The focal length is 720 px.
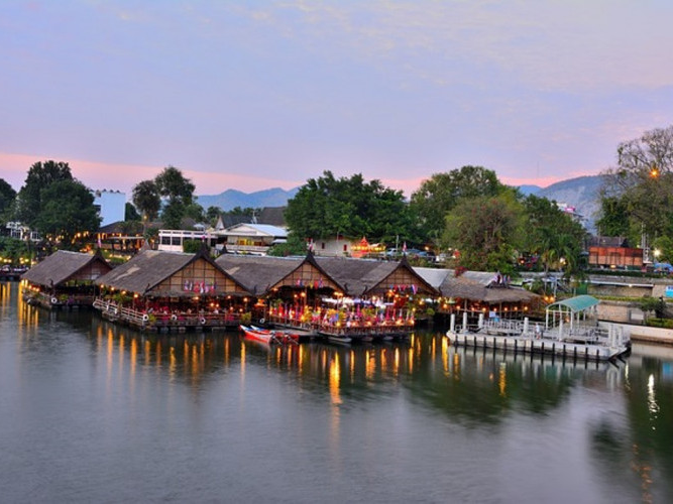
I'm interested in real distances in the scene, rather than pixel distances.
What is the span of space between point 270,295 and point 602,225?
1608 inches

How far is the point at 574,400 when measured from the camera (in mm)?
33728

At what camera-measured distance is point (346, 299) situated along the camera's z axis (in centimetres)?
5076

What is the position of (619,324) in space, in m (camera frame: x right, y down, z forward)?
(20.69, 5.28, 52.60)

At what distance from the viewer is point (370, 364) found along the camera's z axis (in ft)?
133

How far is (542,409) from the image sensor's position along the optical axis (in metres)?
31.9

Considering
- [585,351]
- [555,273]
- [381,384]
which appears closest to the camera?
[381,384]

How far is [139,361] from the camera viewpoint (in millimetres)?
38558

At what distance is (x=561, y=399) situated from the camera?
33881 millimetres

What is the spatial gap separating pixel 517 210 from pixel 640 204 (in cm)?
1171

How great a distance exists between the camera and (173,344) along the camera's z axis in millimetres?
44155

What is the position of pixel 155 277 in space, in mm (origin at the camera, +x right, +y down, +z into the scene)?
(-12770, 1820, 50576)

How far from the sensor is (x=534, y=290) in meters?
62.8

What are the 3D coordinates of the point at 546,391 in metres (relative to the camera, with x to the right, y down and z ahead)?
(10.39, 6.92, 35.54)

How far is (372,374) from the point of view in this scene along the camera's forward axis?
3779cm

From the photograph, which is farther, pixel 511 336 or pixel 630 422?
pixel 511 336

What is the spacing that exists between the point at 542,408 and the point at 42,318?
39.4 meters

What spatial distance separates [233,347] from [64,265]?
2855cm

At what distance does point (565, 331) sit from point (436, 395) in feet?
55.9

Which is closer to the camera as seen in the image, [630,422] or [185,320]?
[630,422]

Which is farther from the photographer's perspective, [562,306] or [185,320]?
[562,306]

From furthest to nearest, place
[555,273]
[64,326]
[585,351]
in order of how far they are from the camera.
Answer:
[555,273] → [64,326] → [585,351]

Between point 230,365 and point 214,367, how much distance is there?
1.02 m
